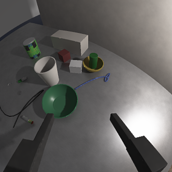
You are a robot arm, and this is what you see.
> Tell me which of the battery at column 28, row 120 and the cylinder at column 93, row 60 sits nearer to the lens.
The battery.
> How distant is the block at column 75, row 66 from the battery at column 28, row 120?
About 28.4 centimeters.
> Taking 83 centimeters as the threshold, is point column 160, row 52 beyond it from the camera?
No.
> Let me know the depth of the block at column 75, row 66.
About 38.9 centimeters.
